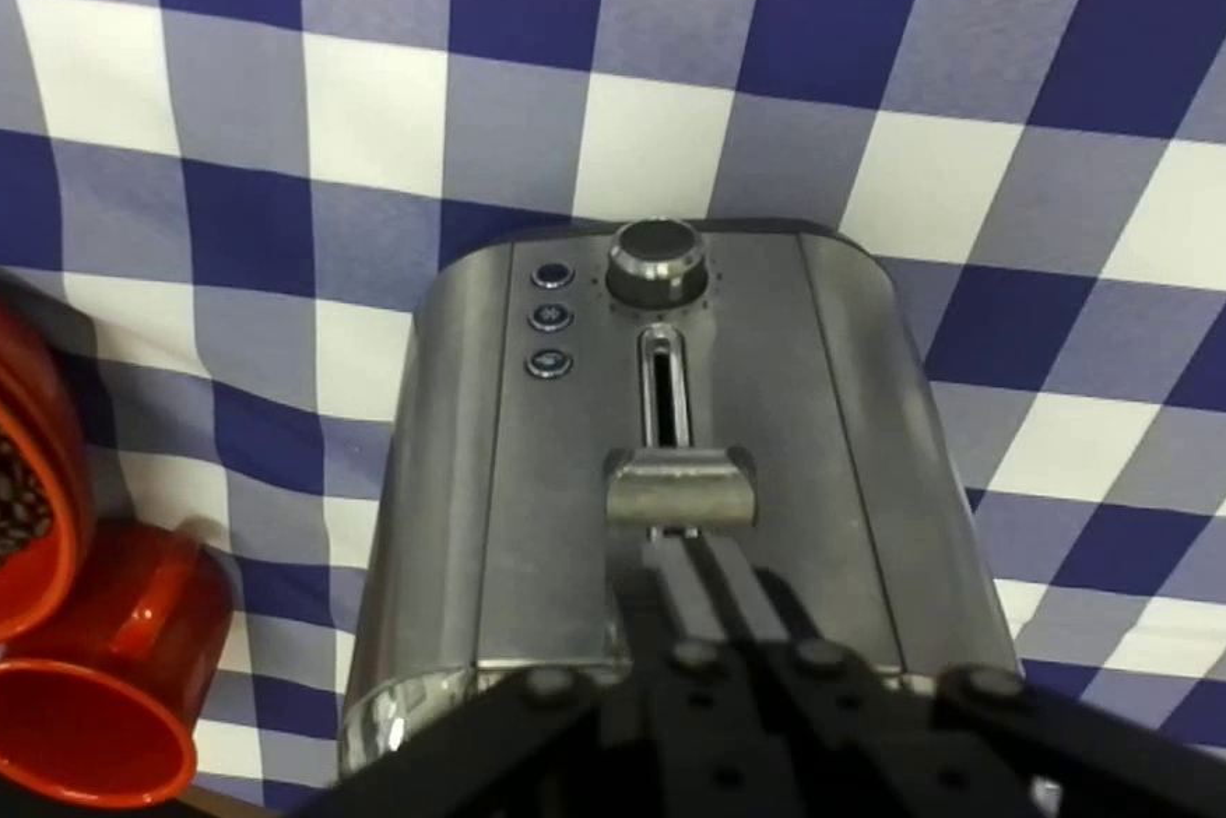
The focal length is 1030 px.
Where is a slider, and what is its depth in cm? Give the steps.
Pixel: (680, 491)
Edge pixels: (607, 488), (752, 488)
Apparent size = 752 - 607 = 145 px
Physical size ≈ 2.7 cm
Depth = focal length × physical size / apparent size = 1030 × 2.7 / 145 = 19.2 cm
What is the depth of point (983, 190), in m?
0.295
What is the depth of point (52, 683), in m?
0.402
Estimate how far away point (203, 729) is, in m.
0.516
